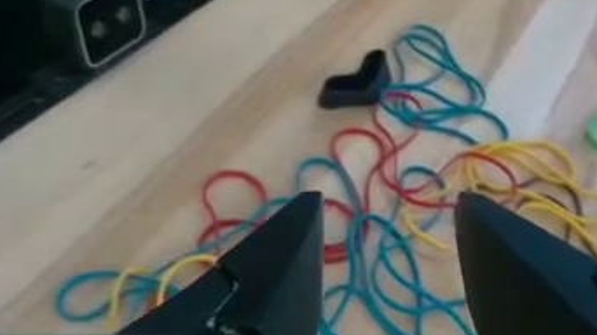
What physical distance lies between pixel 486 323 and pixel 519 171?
0.844 ft

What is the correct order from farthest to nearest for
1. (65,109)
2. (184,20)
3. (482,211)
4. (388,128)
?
1. (184,20)
2. (388,128)
3. (65,109)
4. (482,211)

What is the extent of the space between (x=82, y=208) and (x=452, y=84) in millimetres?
232

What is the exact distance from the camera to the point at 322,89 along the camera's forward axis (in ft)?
1.082

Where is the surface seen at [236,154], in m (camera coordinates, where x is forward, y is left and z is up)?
(0.310, 0.033, 0.007)

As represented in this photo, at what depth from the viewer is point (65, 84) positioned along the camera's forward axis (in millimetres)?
321

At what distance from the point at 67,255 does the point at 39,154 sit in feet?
0.198

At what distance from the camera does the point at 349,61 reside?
366mm

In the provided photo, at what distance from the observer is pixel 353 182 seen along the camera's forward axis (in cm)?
30.9

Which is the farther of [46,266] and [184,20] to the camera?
[184,20]

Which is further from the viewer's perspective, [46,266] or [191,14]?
[191,14]

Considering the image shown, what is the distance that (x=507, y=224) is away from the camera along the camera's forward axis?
0.089 metres

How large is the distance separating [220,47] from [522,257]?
0.305m

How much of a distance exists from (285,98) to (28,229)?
150 mm

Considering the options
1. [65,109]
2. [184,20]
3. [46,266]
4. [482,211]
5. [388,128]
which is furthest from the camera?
[184,20]

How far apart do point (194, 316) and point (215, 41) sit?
315 millimetres

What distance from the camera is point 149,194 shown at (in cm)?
28.9

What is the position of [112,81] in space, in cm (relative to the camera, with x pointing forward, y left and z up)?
(33.1, 10.5, 5.0)

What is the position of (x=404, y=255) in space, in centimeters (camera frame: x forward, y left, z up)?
(28.5, -5.3, -4.4)

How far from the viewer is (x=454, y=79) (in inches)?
14.52

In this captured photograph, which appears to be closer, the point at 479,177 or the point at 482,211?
the point at 482,211

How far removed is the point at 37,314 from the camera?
0.249m

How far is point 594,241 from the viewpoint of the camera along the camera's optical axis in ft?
0.977
